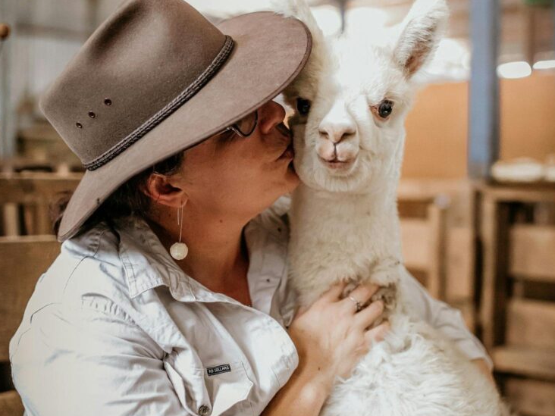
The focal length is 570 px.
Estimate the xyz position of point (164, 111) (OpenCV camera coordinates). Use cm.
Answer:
(-20, -18, 104)

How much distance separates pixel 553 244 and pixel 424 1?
1.83m

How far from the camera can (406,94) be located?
4.12ft

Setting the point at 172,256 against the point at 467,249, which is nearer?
the point at 172,256

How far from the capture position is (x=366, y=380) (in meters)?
1.19

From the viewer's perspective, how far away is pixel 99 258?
1111 mm

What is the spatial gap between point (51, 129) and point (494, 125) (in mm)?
3750

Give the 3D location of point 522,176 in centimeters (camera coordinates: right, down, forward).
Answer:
(124, -16, 286)

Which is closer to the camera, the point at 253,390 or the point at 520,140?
the point at 253,390

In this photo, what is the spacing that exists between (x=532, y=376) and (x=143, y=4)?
2.60 meters

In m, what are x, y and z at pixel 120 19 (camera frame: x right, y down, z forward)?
(-0.29, -0.34, 1.05)

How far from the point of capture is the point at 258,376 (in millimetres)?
1121

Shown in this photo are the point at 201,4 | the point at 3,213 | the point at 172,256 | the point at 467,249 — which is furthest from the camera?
the point at 201,4

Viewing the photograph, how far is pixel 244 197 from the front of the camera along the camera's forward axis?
47.2 inches

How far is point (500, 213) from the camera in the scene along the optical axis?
2.81 metres

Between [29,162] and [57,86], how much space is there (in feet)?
6.32

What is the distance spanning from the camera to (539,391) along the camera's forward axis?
9.00ft

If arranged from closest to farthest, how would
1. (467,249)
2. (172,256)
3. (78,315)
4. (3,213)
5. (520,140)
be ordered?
(78,315)
(172,256)
(3,213)
(467,249)
(520,140)

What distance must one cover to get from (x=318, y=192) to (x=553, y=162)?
3495mm

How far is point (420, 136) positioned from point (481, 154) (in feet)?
4.18

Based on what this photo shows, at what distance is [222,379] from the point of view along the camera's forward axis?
3.56 feet

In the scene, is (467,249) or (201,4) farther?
(201,4)

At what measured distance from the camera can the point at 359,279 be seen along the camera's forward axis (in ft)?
4.35
